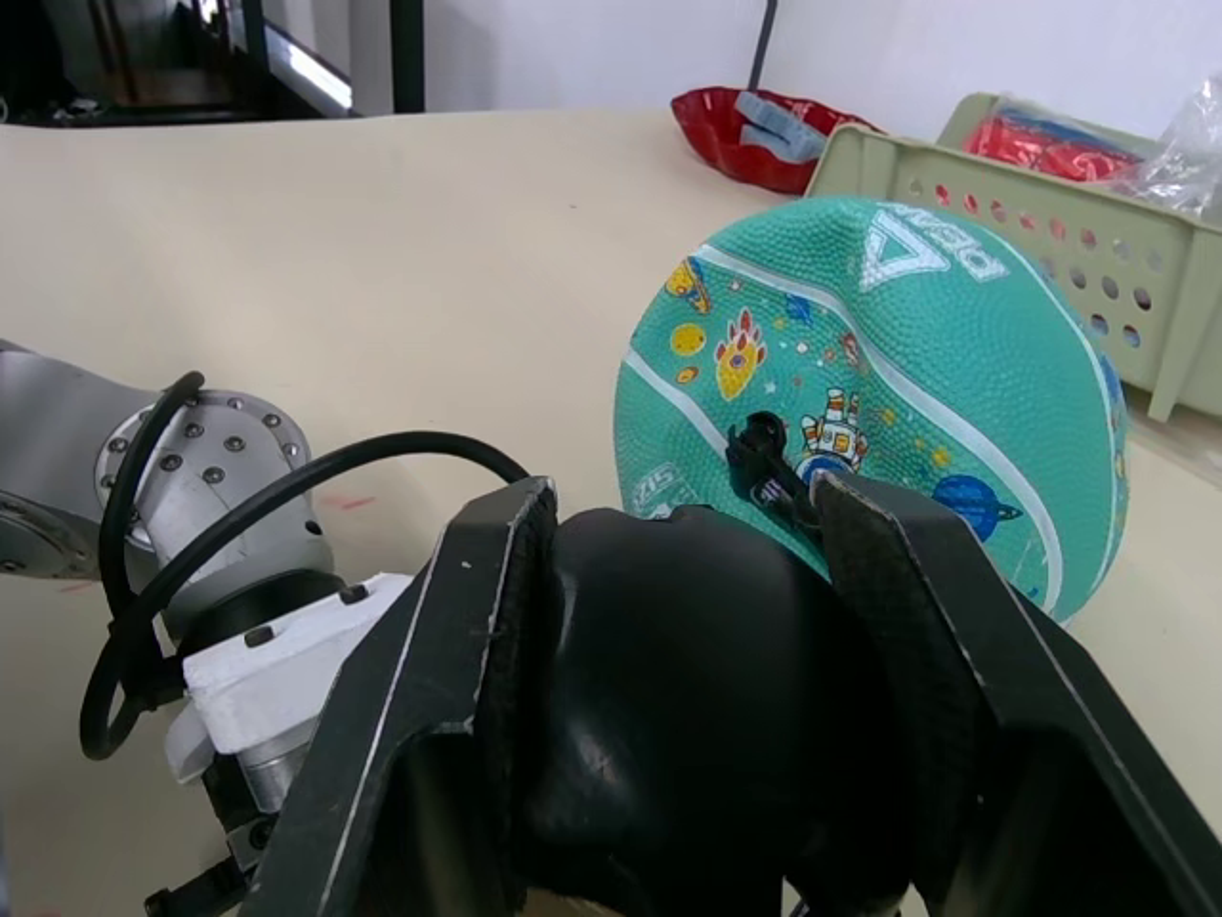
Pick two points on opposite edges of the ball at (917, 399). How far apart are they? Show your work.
Real span ≈ 16.5 cm
Endpoints: (632, 335), (1124, 447)
Span in pixels = √((1124 − 632)² + (447 − 335)²) = 505 px
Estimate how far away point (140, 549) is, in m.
0.202
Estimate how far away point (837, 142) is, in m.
0.511
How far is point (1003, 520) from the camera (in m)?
0.194
